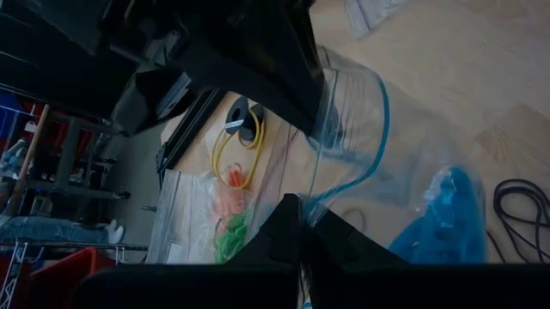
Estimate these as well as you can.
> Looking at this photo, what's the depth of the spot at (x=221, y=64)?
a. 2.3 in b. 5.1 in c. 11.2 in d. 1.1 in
b. 5.1 in
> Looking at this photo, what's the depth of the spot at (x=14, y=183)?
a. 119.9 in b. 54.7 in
a. 119.9 in
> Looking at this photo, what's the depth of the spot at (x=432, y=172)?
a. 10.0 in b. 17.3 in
a. 10.0 in
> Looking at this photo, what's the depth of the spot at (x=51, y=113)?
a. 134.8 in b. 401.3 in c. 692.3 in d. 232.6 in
a. 134.8 in
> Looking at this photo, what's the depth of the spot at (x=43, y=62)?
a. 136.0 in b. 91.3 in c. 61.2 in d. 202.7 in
a. 136.0 in
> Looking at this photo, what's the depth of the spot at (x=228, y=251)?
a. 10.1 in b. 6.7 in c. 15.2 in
c. 15.2 in
